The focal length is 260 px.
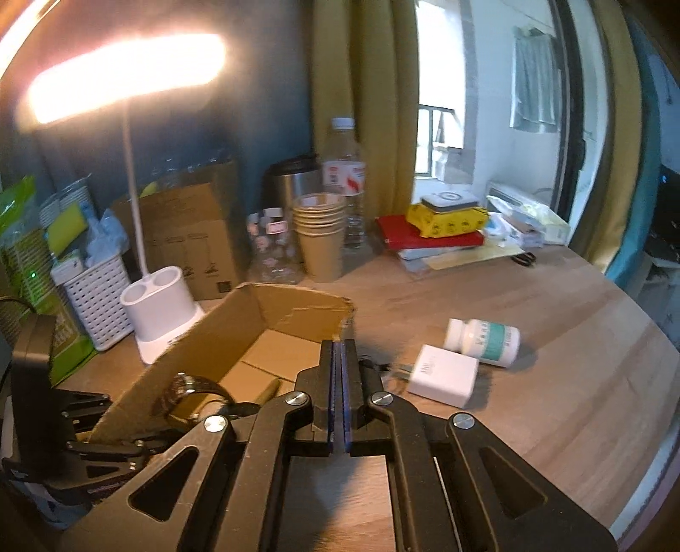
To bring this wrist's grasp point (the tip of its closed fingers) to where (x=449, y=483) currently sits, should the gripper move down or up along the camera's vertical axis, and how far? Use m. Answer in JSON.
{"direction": "down", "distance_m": 0.021}

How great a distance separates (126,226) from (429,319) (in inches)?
16.60

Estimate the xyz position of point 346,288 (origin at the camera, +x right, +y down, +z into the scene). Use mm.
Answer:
(15, 16, 369)

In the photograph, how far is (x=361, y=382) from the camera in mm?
90

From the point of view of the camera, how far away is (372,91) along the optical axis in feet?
1.120

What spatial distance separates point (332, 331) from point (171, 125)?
0.386 metres

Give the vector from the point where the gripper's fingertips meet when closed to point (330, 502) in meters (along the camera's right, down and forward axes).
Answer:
(-0.005, 0.129, 0.010)

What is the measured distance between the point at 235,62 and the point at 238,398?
1.448 ft

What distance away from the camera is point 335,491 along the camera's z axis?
0.148 meters

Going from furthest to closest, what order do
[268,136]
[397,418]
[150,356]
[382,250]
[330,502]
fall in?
[382,250] → [268,136] → [150,356] → [330,502] → [397,418]

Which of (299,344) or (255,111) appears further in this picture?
(255,111)

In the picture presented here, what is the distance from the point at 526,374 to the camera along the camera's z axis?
21.0 centimetres

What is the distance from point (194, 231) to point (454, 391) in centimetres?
33.9

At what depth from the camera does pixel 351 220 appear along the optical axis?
0.415m

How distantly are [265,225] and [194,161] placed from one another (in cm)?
17.1

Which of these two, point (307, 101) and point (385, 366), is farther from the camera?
point (307, 101)

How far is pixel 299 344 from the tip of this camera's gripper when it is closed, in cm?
15.6

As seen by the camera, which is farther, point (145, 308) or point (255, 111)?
point (255, 111)

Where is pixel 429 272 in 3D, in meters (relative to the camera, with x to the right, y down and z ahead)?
(0.144, -0.008, 0.385)

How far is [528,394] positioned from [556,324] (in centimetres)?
13.5

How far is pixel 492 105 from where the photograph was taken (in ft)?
5.262

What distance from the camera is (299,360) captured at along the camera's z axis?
0.256 m

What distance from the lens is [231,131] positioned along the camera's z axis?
12.94 inches

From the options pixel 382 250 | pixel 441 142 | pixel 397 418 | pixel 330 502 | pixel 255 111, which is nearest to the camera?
pixel 397 418

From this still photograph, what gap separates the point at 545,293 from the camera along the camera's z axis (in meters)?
0.312

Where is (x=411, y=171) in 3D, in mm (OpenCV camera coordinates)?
(138, -193, 438)

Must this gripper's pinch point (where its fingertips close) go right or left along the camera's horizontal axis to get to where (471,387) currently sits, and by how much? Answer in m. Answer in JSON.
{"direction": "right", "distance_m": 0.114}
